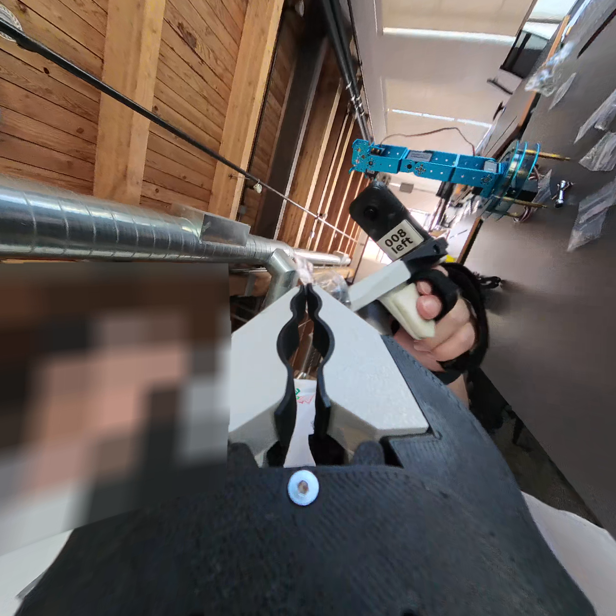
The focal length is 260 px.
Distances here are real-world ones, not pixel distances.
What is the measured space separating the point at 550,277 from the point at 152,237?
76.37 inches

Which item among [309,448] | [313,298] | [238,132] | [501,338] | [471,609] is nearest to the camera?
[471,609]

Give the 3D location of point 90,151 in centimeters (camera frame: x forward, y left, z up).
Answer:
(179.1, 150.8, 108.6)

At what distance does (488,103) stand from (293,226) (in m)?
4.167

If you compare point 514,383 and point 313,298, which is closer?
point 313,298

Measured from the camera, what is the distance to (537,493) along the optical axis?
1.551m

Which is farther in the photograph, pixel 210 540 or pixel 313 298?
pixel 313 298

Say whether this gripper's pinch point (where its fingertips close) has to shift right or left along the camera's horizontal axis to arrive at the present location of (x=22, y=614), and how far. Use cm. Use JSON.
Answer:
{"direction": "left", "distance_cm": 4.3}

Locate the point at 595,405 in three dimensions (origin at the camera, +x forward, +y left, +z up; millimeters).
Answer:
(194, -216, -73)

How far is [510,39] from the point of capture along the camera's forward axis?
11.696 ft

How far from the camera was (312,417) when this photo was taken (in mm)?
336

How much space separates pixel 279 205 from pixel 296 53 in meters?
1.951

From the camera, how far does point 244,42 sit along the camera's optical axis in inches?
102.21

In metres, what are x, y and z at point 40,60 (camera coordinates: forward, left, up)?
(1.442, 1.491, 1.382)

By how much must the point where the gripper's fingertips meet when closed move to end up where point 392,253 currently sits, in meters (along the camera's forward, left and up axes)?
(0.132, -0.095, 0.047)

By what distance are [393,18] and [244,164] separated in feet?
11.369

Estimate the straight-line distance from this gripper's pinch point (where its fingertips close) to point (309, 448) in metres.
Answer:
0.213

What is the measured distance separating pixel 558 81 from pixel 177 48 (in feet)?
8.926

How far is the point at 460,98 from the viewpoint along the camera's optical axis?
4800mm

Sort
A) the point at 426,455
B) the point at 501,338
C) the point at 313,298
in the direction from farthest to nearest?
the point at 501,338 → the point at 313,298 → the point at 426,455

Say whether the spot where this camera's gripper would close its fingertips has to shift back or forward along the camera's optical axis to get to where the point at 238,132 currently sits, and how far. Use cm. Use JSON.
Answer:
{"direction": "forward", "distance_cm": 258.9}

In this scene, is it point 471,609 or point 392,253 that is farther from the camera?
point 392,253

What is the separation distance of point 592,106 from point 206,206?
3134mm

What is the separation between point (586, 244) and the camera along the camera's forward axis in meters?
0.271

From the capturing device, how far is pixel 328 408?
0.231 feet

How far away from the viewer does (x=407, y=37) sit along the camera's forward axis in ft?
13.044

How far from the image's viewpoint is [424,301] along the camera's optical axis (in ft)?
0.628
